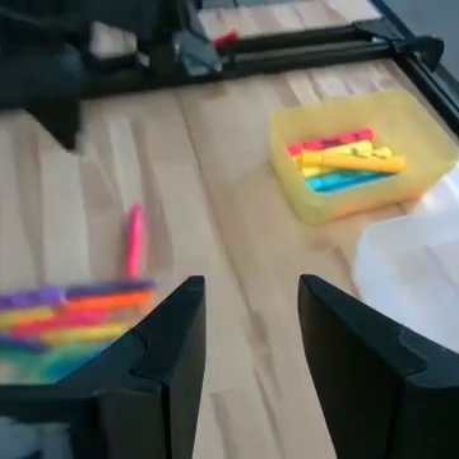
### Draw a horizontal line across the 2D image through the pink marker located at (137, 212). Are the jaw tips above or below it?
below

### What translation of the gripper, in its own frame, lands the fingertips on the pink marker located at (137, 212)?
left: 103 millimeters, then down: 90 millimeters, then forward: 338 millimeters

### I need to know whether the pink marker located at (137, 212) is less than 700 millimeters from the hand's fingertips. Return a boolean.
true

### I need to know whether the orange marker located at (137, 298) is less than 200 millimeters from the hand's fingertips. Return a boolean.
false

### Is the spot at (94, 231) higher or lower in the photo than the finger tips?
higher

